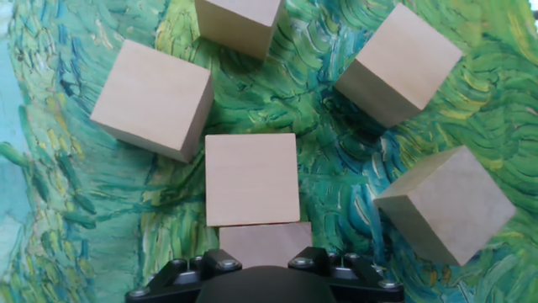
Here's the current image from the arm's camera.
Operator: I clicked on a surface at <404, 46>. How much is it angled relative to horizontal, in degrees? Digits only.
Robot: 1
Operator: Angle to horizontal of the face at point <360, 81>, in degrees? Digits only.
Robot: 90
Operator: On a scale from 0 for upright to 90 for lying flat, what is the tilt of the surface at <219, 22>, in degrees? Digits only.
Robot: 1
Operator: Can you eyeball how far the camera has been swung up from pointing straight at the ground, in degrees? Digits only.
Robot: 11
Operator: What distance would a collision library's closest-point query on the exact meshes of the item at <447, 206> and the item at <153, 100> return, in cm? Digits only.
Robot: 14.4
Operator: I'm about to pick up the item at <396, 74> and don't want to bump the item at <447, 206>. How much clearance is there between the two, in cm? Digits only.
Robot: 3.3
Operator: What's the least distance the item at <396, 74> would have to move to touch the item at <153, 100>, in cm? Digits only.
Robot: 10.1
